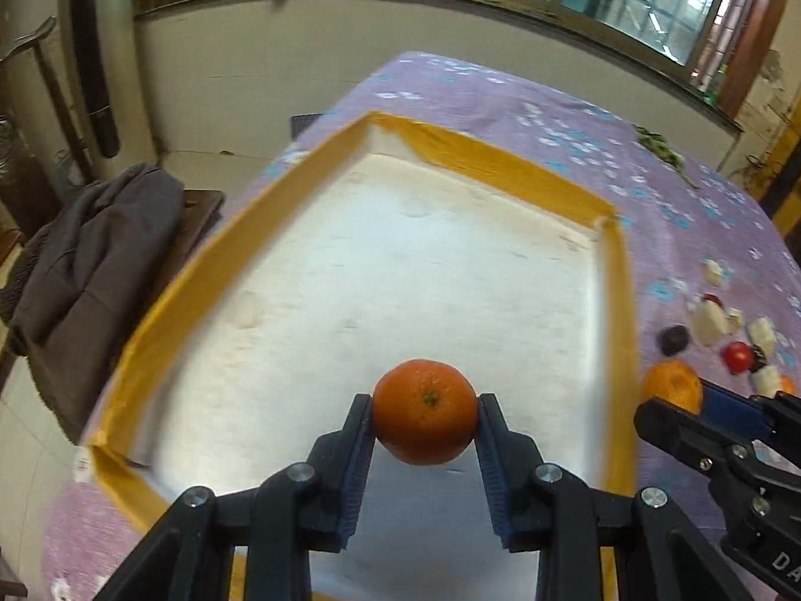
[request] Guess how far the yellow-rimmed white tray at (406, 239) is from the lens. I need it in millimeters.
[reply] Depth: 243 millimeters.
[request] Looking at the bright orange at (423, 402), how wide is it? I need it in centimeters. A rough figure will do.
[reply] It's about 3 centimeters across.
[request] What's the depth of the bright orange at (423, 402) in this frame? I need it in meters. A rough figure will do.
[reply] 0.10 meters, roughly.
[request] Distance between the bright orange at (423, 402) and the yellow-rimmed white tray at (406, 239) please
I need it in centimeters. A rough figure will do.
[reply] It's about 16 centimeters.
